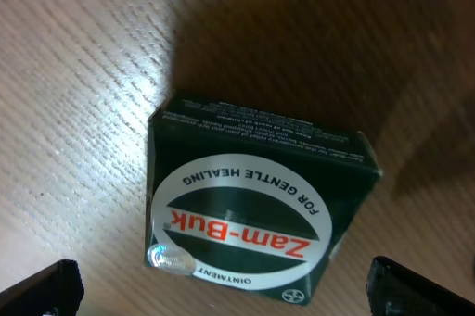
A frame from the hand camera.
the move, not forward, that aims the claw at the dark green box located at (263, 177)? right: 0.013 metres, up: 0.034 metres
